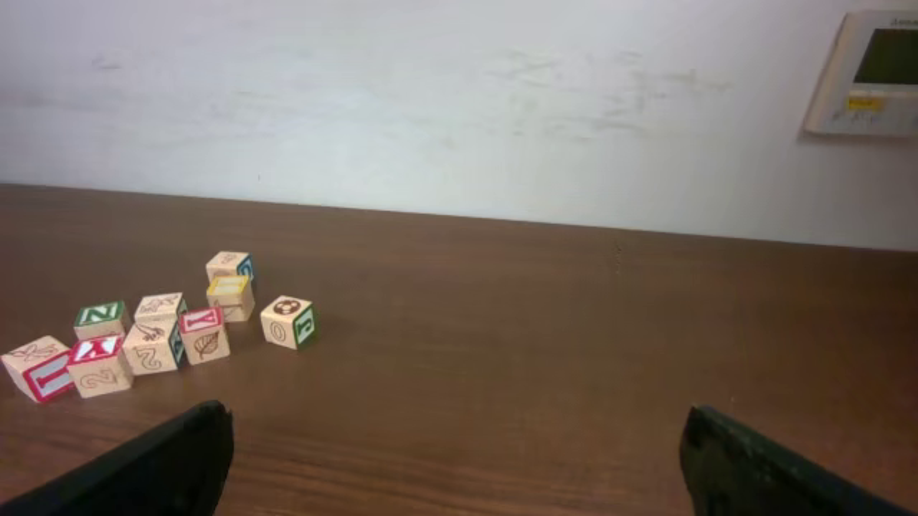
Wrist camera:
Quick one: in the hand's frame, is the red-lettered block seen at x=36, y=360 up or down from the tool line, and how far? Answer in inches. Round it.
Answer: It's 5 in down in the gripper's frame.
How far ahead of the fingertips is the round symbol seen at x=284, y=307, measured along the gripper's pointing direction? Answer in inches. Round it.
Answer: Approx. 10 in.
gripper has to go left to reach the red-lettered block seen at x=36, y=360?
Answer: Yes.
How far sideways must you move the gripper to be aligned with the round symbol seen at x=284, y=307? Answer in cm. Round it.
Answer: About 14 cm left.
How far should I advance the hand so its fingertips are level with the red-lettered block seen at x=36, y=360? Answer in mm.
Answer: The red-lettered block seen at x=36, y=360 is 185 mm ahead.
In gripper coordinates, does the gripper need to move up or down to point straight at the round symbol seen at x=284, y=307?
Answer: Move the gripper down.
